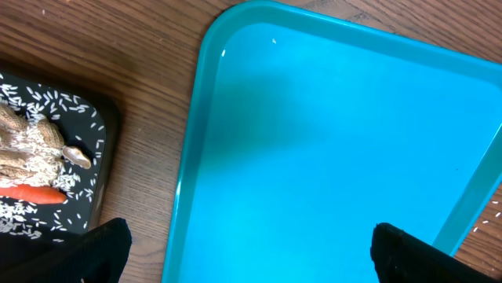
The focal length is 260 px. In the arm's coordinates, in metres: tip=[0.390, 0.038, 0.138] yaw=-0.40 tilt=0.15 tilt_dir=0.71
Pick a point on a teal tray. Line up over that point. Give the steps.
Teal tray: pixel (343, 137)
Spot straight below the gripper: (240, 129)
Gap right in the image ≈ 0.097 m
Gap up in the image ≈ -0.008 m
Image right, in the arm's axes = (cos(yaw), sin(yaw)) = (cos(-0.40), sin(-0.40)) = (0.921, -0.389)
Image up, in the arm's axes = (-sin(yaw), cos(yaw)) = (0.389, 0.921)
Move = gap right · image right + gap up · image up = 0.097 · (0.921, -0.389) + (-0.008) · (0.389, 0.921) = (0.086, -0.045) m
Goal = tip + move = (0.390, 0.038) + (0.086, -0.045) = (0.476, -0.007) m
Distance to move = √(0.086² + (-0.045)²) = 0.097 m
Already lined up (within 0.02 m)? 0.097 ≥ 0.02, so no
